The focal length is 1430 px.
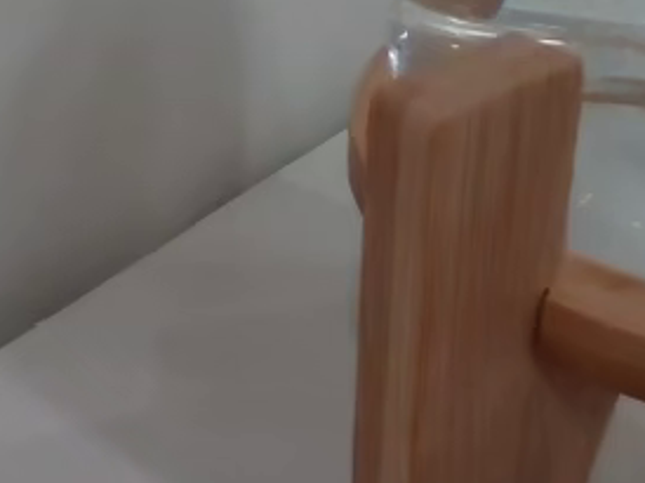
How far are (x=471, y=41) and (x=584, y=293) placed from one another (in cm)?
4.5

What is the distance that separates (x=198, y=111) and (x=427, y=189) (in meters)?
0.232

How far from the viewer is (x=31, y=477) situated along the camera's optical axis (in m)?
0.345

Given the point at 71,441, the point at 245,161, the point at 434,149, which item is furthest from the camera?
the point at 245,161

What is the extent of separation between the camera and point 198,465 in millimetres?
351

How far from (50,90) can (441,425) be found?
181 millimetres

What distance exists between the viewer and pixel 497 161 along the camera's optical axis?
217 millimetres

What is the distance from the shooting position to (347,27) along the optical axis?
485 millimetres

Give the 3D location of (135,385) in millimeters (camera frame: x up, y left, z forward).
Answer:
(-38, 49, 375)

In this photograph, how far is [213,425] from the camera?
36.3 centimetres

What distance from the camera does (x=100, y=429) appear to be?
1.181 feet

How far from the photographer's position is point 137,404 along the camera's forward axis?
0.369 meters

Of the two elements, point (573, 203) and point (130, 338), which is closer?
point (573, 203)

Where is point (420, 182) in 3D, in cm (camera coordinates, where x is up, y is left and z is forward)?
(0.9, -1.4, 21.1)

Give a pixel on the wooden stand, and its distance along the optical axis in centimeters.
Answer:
(457,375), 23.4 centimeters

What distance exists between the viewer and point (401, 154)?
0.209 m

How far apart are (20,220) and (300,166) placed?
0.118 metres

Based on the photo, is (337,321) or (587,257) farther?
(337,321)
